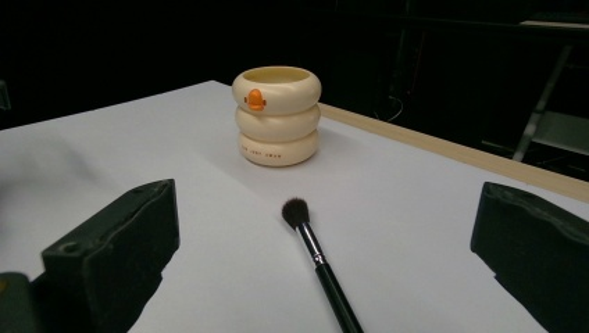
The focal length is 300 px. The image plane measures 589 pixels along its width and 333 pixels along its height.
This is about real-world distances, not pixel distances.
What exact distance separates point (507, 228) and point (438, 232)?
0.685 feet

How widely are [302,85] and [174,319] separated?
24.2cm

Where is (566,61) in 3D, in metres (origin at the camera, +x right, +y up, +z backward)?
(1.089, 0.419, -1.202)

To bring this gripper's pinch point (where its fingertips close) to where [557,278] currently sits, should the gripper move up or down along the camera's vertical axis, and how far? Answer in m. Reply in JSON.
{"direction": "down", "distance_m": 0.018}

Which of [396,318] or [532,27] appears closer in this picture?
[396,318]

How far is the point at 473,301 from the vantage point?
207 millimetres

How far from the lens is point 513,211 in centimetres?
7.4

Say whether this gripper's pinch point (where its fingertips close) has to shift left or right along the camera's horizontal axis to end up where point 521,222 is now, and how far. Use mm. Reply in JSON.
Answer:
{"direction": "right", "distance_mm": 46}

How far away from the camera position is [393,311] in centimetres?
20.2

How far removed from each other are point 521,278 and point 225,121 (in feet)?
1.50

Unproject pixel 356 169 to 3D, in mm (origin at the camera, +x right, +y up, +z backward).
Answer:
(73, -4, -357)

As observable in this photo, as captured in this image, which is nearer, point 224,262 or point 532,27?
point 224,262

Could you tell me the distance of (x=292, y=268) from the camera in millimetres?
235

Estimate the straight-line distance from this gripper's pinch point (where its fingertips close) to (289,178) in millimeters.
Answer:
231

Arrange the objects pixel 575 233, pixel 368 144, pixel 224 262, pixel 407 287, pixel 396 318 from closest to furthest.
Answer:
pixel 575 233 < pixel 396 318 < pixel 407 287 < pixel 224 262 < pixel 368 144

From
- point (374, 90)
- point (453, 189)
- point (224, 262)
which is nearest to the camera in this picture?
point (224, 262)

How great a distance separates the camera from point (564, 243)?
0.207 ft

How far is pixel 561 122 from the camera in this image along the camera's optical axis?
131.7 centimetres

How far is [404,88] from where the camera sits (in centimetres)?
173.8

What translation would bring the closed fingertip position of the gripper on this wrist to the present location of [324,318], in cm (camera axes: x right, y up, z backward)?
(1.1, -9.4, -8.7)

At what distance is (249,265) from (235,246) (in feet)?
0.08

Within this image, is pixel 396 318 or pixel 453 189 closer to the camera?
pixel 396 318

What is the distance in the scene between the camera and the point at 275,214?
29.0cm

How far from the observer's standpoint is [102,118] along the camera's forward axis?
50.5cm

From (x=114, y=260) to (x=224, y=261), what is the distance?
0.19m

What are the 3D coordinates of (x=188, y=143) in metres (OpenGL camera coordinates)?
(-0.147, 0.032, -0.421)

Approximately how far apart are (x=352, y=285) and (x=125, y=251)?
18.9cm
